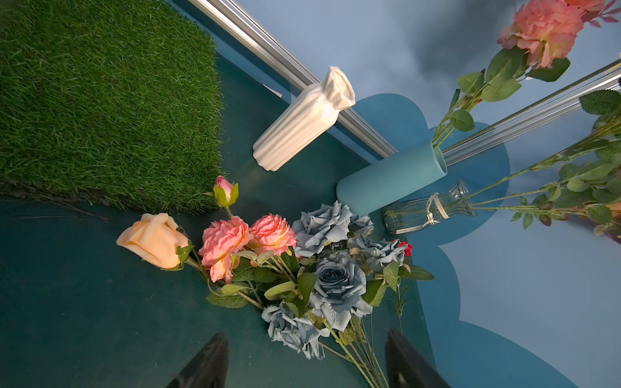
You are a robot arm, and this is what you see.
**Do we move right or left to line up with the peach rosebud at column 152, row 239?**
Left.

**Checking alignment with the blue vase at column 386, row 181: does the arm go left or right?**
Right.

**How much further along its pointing direction must the tool tip go to reach the level of the peach rosebud at column 152, row 239?**
0.103 m.

**How far must the end effector move forward until its tips are level with the blue vase at column 386, row 181?**
0.340 m.

